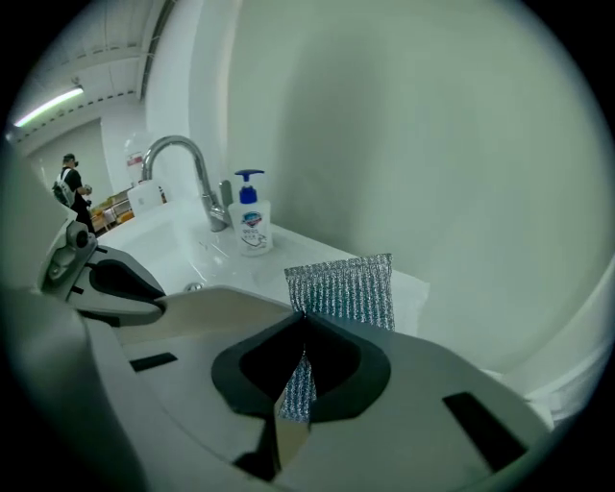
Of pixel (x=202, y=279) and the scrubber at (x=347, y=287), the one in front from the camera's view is the scrubber at (x=347, y=287).
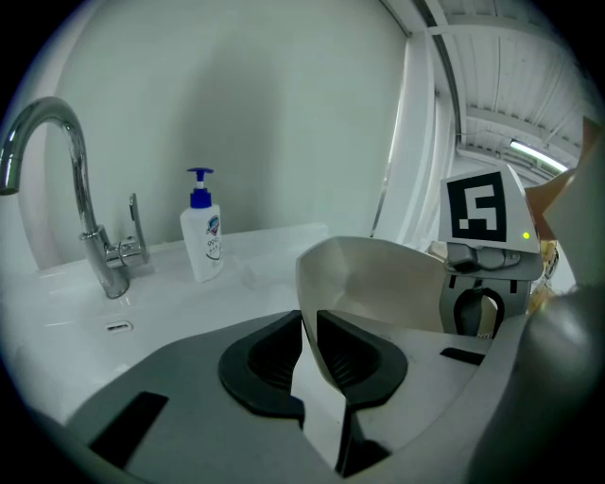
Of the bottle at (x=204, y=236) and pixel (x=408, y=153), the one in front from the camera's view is the bottle at (x=204, y=236).
